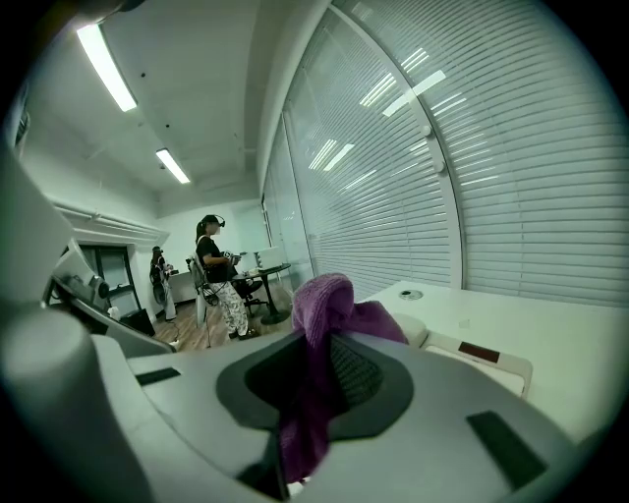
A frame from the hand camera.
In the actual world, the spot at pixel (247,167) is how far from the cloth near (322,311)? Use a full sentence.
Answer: The Euclidean distance from the spot at pixel (247,167) to the cloth near (322,311) measures 4.92 meters.
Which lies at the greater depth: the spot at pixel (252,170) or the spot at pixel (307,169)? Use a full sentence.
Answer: Checking the spot at pixel (252,170) against the spot at pixel (307,169), the farther from the camera turns out to be the spot at pixel (252,170).
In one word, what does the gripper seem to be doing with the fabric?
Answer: Holding
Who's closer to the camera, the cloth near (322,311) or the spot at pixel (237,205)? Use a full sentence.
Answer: From the camera's viewpoint, the closer of the cloth near (322,311) and the spot at pixel (237,205) is the cloth near (322,311).
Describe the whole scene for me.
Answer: A grey gripper holds a piece of purple fabric near a white tabletop in a bright room. Along one side is a glass wall with white blinds, and long lights hang on the ceiling. In the background, a person in a dark top and patterned trousers sits on a chair wearing something on their head, with another person farther back.
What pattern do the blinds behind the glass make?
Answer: Thin horizontal stripes
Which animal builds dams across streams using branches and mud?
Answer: The beaver
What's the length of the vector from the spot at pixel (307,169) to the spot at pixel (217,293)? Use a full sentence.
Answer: Going straight from the spot at pixel (307,169) to the spot at pixel (217,293) covers 1.57 meters.
